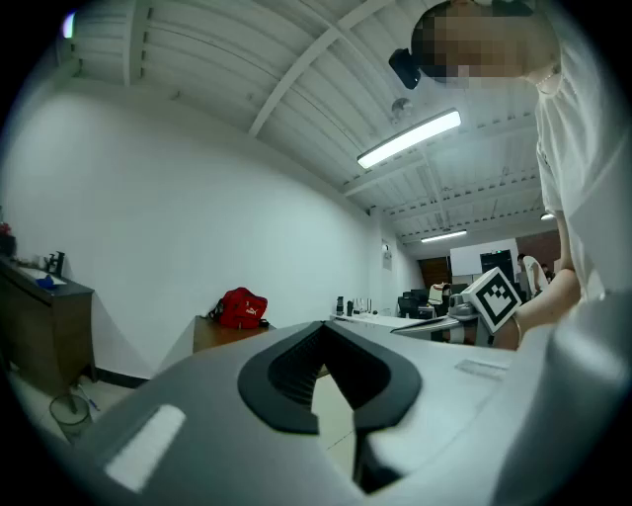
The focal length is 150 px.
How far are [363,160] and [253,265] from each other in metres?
1.595

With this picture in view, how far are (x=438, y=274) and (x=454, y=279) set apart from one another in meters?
0.776

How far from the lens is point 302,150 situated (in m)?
1.779

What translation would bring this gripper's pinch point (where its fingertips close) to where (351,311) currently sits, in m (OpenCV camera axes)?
(0.399, 0.694, 1.655)

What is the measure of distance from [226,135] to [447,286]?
3611mm

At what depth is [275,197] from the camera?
60.27 inches

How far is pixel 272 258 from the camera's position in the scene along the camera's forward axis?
1424mm

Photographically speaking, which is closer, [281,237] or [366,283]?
[281,237]

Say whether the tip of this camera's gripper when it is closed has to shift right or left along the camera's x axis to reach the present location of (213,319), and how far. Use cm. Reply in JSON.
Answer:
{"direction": "left", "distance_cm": 79.2}

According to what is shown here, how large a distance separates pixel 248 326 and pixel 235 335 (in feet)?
0.575

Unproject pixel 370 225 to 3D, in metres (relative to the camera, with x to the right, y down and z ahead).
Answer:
(1.063, -0.533, 2.911)

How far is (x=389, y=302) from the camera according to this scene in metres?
2.687

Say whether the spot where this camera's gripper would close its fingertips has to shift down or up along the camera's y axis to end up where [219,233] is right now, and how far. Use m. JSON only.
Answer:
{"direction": "up", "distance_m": 0.208}

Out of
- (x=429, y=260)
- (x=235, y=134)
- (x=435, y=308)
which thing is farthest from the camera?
(x=429, y=260)

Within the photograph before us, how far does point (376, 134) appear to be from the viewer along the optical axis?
145.5 cm

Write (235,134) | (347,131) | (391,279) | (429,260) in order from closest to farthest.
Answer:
1. (235,134)
2. (347,131)
3. (391,279)
4. (429,260)

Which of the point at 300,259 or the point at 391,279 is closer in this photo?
the point at 300,259

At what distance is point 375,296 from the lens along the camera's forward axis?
97.46 inches

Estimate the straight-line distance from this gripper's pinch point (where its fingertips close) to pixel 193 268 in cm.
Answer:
128.4

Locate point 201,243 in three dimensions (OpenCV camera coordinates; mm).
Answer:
(-928, -67, 1013)

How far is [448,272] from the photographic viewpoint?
4.415 m

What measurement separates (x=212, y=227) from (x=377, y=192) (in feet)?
8.488

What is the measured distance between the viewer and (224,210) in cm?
116.2

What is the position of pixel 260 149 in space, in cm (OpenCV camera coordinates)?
(-67.1, -118.2, 146.0)

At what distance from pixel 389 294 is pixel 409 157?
2358 millimetres

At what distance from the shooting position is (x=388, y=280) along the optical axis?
273.3 cm

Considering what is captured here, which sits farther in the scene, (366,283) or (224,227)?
(366,283)
